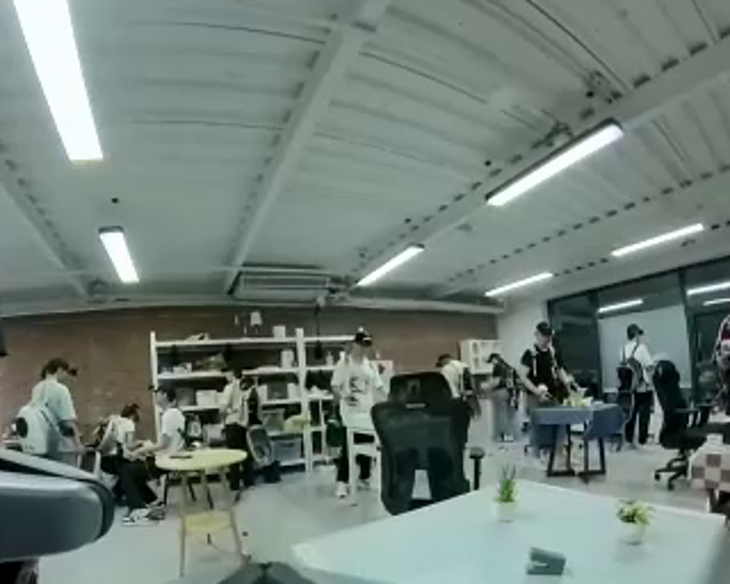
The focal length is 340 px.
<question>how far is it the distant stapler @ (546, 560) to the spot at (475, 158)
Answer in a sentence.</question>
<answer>The actual distance between the distant stapler @ (546, 560) and the spot at (475, 158) is close to 3.24 m.</answer>
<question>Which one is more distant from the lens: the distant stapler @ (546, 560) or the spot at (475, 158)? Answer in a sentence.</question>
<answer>Given the distant stapler @ (546, 560) and the spot at (475, 158), the farther one from the lens is the spot at (475, 158).</answer>
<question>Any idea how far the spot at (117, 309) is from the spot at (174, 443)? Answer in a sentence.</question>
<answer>The distance separating the spot at (117, 309) and the spot at (174, 443) is roughly 2.96 m.</answer>
